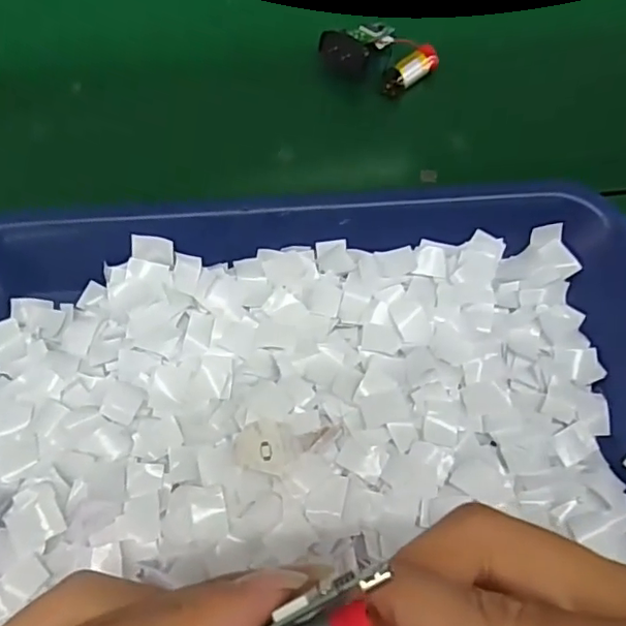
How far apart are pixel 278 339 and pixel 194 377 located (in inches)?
1.68

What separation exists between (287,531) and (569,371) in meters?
0.150

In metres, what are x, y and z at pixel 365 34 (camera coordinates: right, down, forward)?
(0.032, -0.169, 0.353)

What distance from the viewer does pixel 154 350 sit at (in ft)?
0.883

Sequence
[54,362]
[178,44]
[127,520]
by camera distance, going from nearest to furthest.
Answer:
[127,520], [54,362], [178,44]

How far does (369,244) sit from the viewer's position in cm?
29.3

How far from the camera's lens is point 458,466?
257mm

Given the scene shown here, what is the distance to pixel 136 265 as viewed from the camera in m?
0.285

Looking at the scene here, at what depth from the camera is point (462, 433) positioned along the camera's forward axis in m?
0.261

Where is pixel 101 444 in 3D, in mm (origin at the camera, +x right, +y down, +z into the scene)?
(-91, 57, 251)

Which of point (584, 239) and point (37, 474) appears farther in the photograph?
point (584, 239)

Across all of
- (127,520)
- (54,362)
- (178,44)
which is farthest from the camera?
(178,44)

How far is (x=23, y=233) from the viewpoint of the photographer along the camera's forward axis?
282mm

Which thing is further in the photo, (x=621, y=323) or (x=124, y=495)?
(x=621, y=323)

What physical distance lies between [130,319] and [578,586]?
0.212m

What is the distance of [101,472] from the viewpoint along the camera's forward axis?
246 mm

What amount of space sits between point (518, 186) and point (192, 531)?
225 millimetres

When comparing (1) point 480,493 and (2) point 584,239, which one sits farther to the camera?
(2) point 584,239

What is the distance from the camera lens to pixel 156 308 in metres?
0.277

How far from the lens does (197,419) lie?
0.258 metres

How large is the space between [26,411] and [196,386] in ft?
0.243

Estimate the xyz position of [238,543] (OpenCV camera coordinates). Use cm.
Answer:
(-3.1, 9.5, 23.8)
